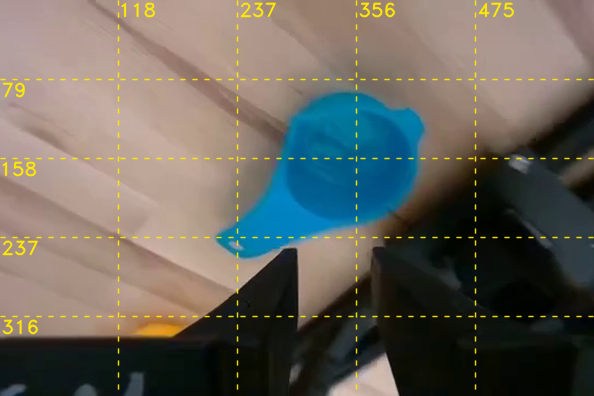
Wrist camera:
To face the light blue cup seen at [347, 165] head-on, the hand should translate 0.6 inches right and 0.1 inches up.
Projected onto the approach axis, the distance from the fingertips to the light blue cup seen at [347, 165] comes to 4.1 inches.
